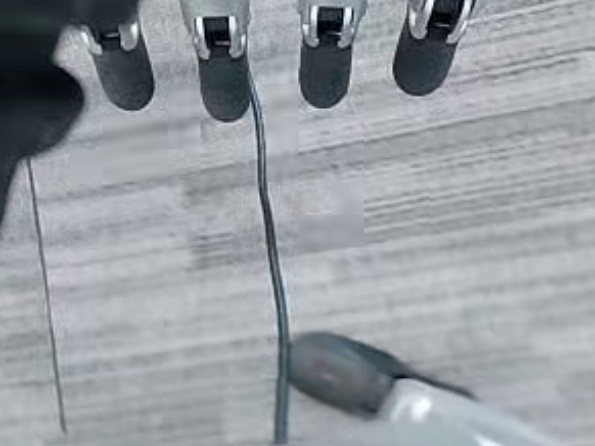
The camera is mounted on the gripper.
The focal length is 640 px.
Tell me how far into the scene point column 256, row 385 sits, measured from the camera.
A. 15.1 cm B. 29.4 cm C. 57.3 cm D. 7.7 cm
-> C.
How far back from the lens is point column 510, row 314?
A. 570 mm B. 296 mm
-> A.
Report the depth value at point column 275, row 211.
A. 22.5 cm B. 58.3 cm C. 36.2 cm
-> B.
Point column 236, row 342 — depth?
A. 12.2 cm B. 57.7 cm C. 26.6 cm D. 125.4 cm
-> B.
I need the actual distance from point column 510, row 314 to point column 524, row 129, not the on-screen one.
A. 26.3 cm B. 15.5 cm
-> B.
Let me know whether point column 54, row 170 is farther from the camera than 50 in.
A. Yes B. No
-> B.
